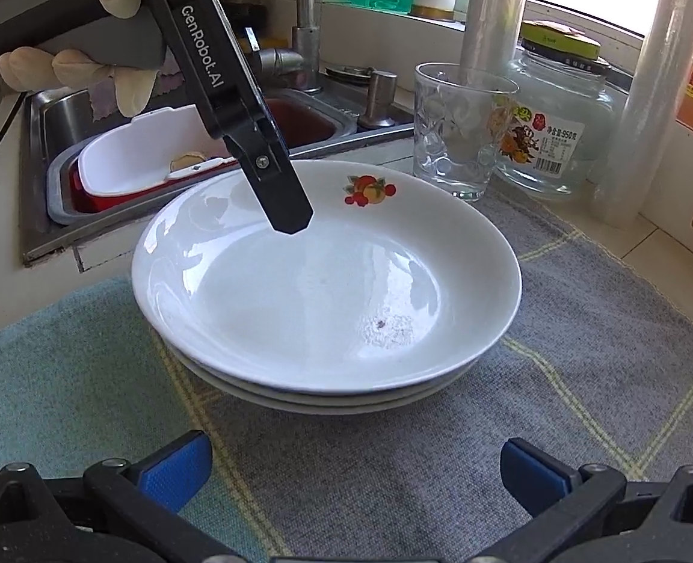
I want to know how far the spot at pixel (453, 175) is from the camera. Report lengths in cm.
33.1 centimeters

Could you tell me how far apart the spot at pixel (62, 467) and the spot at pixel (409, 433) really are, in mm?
161 millimeters

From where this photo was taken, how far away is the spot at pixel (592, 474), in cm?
8.3 centimeters

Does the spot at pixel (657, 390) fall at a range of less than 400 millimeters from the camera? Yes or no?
Yes

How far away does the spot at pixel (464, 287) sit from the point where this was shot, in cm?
21.8 centimeters

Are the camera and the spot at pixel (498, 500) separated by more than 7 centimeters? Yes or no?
Yes

